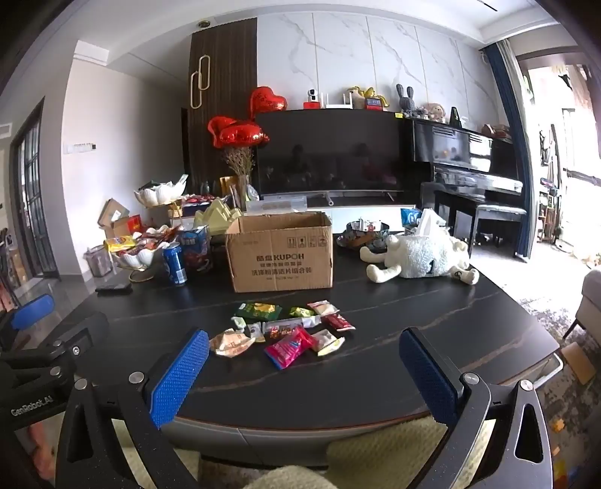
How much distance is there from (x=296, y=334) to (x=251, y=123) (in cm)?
165.4

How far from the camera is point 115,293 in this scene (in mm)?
530

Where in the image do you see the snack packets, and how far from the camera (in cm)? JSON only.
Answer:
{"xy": [289, 327], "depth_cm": 39.8}

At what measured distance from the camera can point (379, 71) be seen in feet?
4.978

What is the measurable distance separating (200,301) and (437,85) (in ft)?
8.517

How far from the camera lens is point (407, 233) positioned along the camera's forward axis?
71.7 cm

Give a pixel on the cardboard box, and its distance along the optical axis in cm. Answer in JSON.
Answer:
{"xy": [282, 252], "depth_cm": 49.7}

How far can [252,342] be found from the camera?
1.168 feet

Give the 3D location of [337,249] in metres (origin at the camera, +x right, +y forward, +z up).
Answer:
(0.112, 0.770, 0.032)

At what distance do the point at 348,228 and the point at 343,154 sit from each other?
1.245m

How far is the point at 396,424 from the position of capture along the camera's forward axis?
0.225 meters

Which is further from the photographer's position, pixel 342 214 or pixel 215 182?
pixel 215 182

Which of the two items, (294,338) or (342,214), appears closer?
(294,338)

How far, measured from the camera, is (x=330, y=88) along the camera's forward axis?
1606mm

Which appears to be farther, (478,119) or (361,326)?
(478,119)

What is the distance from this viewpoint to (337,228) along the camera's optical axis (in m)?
1.693

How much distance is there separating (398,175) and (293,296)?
5.732 ft

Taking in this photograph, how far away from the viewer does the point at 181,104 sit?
305.9cm

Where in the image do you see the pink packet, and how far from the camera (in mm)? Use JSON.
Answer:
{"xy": [289, 346], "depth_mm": 342}

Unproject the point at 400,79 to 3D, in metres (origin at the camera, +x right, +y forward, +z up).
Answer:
(0.891, 1.534, 1.657)
